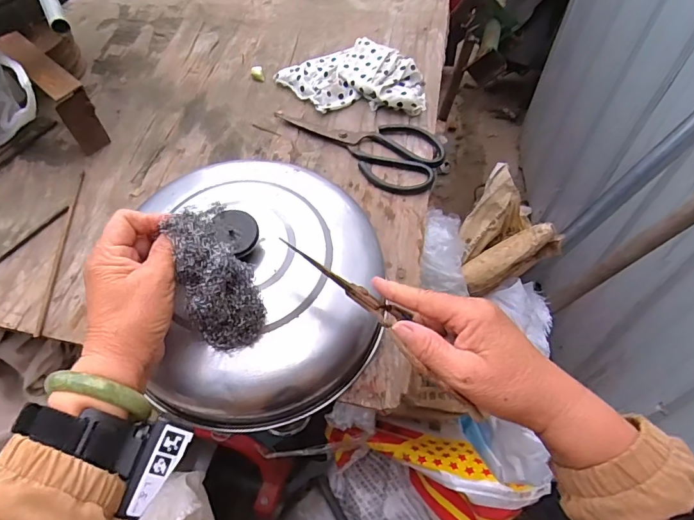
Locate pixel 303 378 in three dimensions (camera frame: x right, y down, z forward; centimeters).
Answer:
(-3.8, 10.0, 38.2)

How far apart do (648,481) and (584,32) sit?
5.411 ft

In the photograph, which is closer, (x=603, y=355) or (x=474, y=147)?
(x=603, y=355)

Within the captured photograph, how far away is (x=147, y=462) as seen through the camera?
0.305 m

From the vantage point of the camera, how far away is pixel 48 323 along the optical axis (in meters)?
0.444

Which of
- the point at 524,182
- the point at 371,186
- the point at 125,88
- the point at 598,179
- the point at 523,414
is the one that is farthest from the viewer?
the point at 524,182

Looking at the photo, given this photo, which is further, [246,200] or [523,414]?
[246,200]

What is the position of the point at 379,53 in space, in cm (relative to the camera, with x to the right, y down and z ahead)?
(4.4, -29.7, 65.8)

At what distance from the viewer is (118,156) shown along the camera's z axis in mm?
578

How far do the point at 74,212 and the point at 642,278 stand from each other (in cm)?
111.7

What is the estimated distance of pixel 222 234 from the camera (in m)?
0.388

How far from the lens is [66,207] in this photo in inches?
20.78

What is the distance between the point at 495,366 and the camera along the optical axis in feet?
1.027

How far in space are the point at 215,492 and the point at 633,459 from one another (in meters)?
1.079

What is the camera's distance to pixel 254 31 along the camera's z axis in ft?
2.361

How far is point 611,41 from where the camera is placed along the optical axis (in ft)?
4.547

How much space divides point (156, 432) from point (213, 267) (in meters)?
0.124

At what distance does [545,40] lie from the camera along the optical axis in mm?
1928

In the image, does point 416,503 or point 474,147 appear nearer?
point 416,503

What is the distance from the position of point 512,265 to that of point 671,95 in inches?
25.43

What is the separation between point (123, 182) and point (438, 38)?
1.681ft

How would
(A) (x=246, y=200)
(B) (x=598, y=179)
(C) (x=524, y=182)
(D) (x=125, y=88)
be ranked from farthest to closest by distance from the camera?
(C) (x=524, y=182) > (B) (x=598, y=179) > (D) (x=125, y=88) > (A) (x=246, y=200)

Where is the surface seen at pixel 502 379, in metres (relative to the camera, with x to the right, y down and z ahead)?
(0.102, 0.079, 0.312)
